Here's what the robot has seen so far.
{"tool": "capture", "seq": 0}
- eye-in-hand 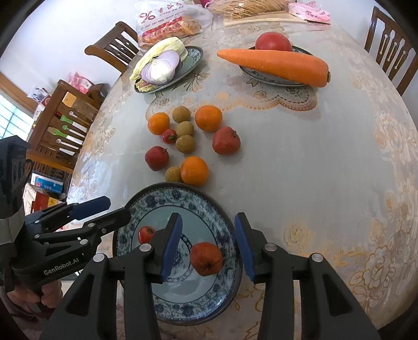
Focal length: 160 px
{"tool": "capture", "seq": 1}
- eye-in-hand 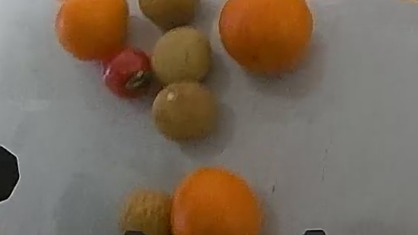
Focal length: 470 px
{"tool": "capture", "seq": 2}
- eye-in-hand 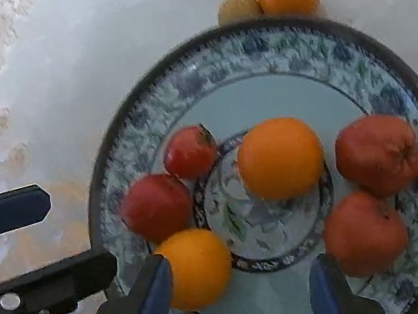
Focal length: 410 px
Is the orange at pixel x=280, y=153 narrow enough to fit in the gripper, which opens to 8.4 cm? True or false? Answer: true
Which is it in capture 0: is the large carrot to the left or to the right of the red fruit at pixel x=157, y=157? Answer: right
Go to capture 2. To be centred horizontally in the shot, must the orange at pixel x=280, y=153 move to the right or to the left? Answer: left
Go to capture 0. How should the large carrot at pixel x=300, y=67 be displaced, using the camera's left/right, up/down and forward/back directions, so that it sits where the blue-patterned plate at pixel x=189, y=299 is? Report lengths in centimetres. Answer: 13.8 to the left / 27.6 down / 0.0 back
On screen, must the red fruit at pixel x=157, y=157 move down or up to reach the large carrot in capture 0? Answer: up
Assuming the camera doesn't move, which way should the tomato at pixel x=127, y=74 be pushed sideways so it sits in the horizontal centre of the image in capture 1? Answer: right
